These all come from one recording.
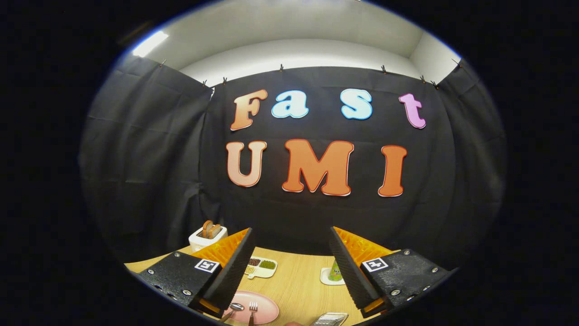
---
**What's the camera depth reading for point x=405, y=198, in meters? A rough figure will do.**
approximately 0.60 m

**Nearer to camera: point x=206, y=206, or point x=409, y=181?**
point x=409, y=181

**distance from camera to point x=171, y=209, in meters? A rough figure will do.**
approximately 0.71 m

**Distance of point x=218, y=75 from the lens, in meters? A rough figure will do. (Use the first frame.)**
approximately 1.02 m

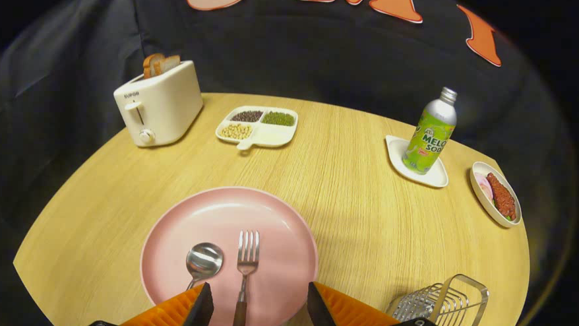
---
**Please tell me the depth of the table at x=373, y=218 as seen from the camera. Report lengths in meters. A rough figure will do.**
approximately 0.29 m

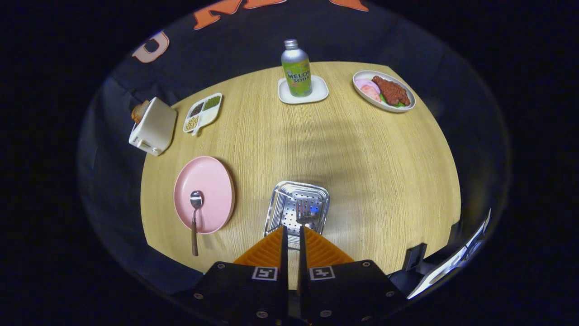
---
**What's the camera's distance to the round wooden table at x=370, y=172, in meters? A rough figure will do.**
approximately 0.27 m

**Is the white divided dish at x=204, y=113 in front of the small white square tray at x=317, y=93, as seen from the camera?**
no

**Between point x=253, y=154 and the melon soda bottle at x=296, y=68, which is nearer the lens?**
the melon soda bottle at x=296, y=68

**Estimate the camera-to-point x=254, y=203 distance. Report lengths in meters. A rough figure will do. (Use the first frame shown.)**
approximately 0.84 m

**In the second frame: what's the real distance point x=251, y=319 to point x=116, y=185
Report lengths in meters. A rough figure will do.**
approximately 0.36 m

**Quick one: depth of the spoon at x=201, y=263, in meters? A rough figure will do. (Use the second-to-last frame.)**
approximately 0.20 m

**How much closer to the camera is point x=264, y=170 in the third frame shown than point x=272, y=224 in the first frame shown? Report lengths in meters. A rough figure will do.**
0.48 m

